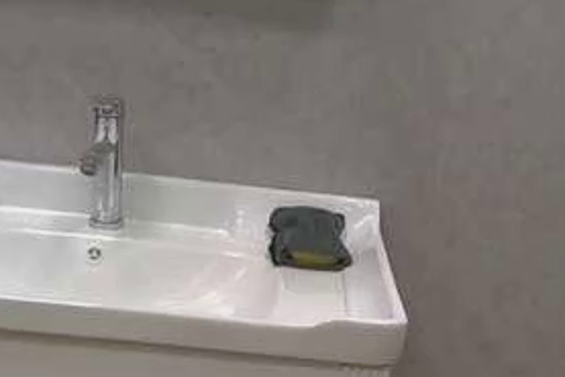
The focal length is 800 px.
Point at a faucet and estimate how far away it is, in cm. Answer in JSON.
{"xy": [98, 164], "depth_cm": 108.7}
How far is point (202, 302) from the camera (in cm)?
104.3
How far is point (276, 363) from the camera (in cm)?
76.1
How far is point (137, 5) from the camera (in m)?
1.112
